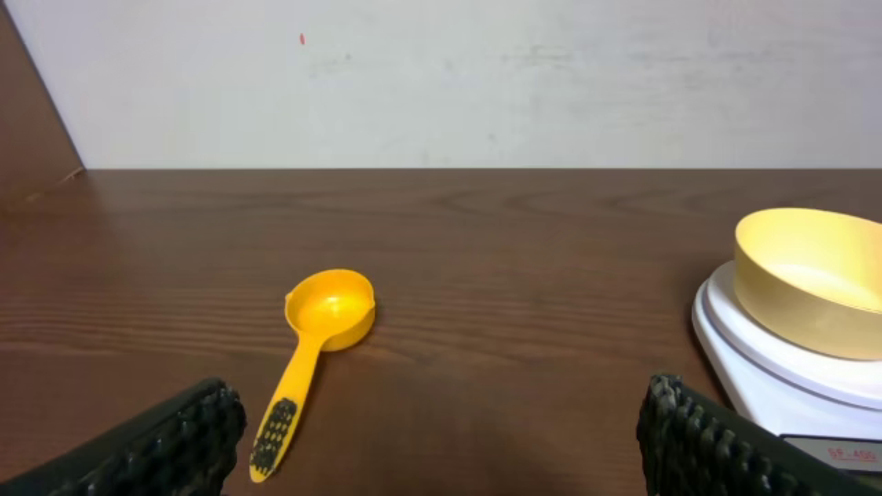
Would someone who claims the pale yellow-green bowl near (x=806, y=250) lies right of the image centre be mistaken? no
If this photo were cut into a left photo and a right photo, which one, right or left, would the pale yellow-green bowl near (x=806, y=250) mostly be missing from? left
